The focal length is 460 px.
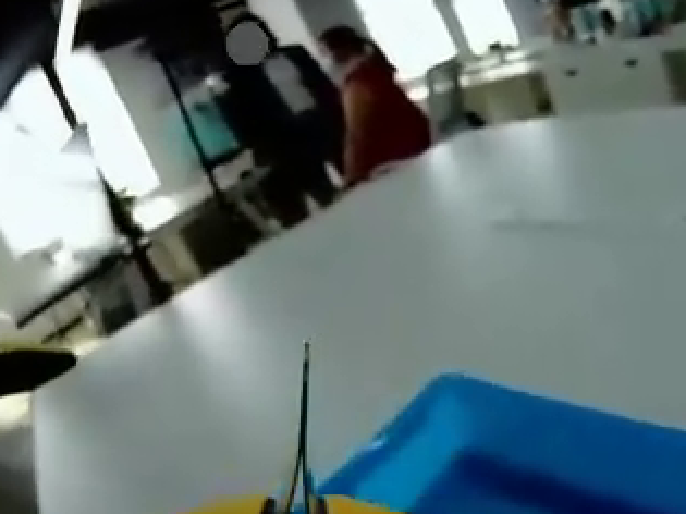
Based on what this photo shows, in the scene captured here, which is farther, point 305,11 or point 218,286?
point 305,11

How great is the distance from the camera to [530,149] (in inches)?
31.45

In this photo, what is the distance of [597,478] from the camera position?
0.17 meters

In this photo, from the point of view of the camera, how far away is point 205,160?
6.252 feet

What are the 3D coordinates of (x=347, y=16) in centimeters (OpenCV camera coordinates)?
(8.4, -213.2, 371.3)

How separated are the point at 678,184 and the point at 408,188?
0.49 m

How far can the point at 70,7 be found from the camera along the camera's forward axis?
97.83 inches

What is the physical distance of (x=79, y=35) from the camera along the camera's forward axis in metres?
3.41

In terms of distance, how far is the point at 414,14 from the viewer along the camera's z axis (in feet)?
16.14

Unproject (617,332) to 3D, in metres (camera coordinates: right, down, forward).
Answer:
(0.198, 0.052, 0.287)

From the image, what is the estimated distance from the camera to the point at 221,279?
0.76 metres

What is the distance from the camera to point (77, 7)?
264.4 cm

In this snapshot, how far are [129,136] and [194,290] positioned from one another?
370.1cm

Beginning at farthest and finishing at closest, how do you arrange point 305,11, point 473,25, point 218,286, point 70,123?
point 473,25
point 305,11
point 70,123
point 218,286

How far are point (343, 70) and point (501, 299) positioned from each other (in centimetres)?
161.9

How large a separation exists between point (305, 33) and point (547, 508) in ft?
12.76

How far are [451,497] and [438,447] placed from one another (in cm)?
2.9

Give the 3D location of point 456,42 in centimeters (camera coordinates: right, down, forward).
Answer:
(146.5, -266.3, 522.4)

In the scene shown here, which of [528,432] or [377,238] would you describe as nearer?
[528,432]

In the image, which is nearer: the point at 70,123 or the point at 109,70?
the point at 70,123

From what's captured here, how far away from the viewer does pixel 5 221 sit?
3.22 m

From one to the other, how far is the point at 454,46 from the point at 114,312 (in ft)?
16.23

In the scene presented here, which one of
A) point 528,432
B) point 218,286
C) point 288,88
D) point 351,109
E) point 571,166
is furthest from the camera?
point 288,88
